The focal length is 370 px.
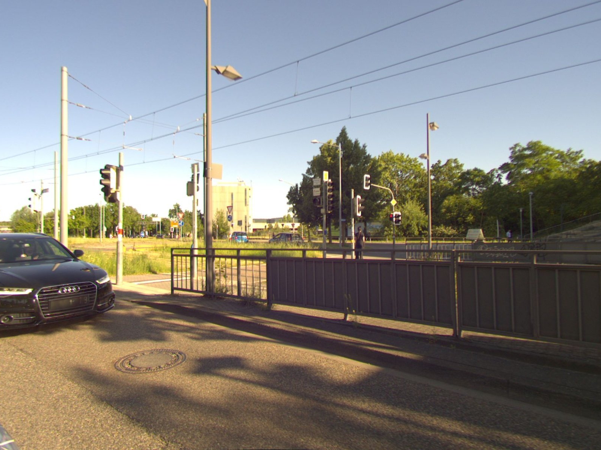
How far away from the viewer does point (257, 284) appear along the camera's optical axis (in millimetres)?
10274

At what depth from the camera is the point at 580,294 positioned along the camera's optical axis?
3.63 metres

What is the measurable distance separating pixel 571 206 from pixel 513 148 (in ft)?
46.5

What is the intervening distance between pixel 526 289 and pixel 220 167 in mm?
5581

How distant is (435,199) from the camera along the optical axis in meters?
68.8

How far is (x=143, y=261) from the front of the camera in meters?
14.0

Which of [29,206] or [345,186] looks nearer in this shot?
[29,206]

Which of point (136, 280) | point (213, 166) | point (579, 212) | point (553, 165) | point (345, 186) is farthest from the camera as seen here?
point (553, 165)

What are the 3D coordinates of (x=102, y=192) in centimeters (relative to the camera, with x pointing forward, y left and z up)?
(957, 525, 85)

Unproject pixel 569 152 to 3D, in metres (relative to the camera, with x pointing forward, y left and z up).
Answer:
(65.36, -44.27, 11.61)

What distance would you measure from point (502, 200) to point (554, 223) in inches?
1561

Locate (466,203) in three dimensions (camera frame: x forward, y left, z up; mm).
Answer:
(63381, -26986, 3369)

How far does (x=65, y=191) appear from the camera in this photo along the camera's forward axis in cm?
1643

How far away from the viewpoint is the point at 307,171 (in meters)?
51.1

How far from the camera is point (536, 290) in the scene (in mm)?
3861

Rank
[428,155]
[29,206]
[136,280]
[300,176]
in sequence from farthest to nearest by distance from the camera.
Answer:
[300,176]
[29,206]
[428,155]
[136,280]

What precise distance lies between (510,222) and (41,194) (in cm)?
6527

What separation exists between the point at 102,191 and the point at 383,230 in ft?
198

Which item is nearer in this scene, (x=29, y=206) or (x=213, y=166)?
(x=213, y=166)

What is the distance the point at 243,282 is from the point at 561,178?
6386cm

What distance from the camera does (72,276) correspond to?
626cm

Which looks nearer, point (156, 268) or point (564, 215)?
point (156, 268)

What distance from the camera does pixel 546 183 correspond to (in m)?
59.9
